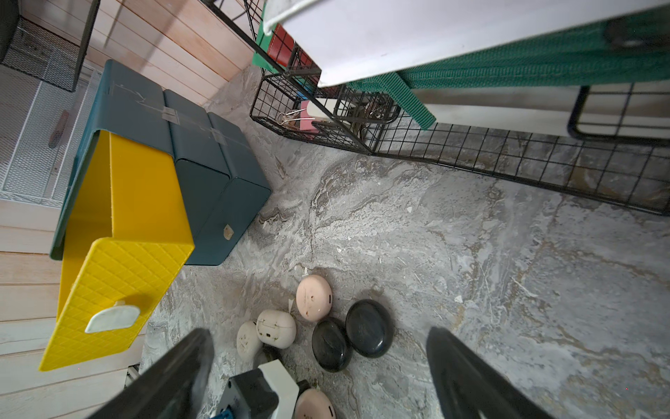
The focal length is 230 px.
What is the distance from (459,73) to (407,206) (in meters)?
0.128

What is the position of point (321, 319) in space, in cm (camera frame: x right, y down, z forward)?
(0.0, 12.2, 27.2)

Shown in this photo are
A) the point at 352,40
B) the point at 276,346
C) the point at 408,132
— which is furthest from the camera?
the point at 276,346

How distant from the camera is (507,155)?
0.197 meters

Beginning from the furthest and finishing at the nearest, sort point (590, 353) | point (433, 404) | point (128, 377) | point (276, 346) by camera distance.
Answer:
point (128, 377)
point (276, 346)
point (433, 404)
point (590, 353)

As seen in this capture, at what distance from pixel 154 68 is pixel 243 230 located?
0.591 meters

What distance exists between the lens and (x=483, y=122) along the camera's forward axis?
0.612ft

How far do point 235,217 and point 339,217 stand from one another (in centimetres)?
19.0

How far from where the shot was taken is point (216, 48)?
588 millimetres

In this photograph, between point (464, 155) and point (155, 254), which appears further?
point (464, 155)

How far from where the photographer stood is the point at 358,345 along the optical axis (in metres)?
0.227

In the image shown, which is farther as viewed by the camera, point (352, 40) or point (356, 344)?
point (356, 344)

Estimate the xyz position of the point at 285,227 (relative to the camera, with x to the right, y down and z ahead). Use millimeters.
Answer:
(-56, 30, 364)

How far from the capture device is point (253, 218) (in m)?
0.415

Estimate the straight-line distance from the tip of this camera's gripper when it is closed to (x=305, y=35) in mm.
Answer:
130

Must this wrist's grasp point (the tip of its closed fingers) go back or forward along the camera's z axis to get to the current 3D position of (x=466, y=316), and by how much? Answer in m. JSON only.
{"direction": "forward", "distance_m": 0.099}

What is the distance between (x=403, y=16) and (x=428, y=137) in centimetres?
17.4

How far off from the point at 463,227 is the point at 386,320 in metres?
0.107

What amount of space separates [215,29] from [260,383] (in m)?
0.658

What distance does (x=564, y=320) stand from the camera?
15.9 cm

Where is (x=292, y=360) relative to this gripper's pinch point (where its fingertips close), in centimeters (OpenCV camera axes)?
(-3.8, 13.4, 20.7)

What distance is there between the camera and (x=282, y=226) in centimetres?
36.9

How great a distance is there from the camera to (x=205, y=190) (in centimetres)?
33.2

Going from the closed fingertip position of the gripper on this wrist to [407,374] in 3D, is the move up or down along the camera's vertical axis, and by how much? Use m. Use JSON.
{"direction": "down", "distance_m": 0.093}

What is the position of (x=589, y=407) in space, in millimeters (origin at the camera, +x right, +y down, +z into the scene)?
(167, 116, 145)

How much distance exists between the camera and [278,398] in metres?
0.156

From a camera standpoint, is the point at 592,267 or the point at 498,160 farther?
the point at 498,160
